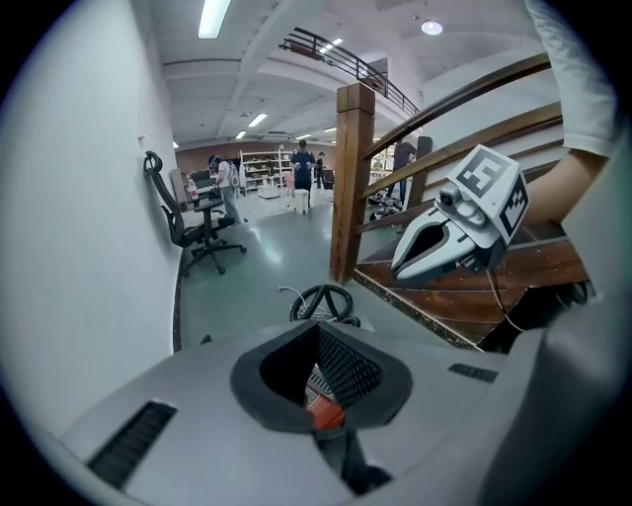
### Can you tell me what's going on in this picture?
A fisheye view over a gripper shows an indoor workspace with a wooden staircase, a person's arm by another gripper with black-and-white markers, a chair by a white wall, and people in the background.

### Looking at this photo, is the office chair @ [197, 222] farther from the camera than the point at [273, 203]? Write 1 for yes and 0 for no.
0

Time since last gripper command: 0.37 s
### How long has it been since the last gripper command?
It has been 0.37 s since the last gripper command.

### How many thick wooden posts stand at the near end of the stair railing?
Just one.

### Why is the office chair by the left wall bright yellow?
It isn't yellow; it's black.

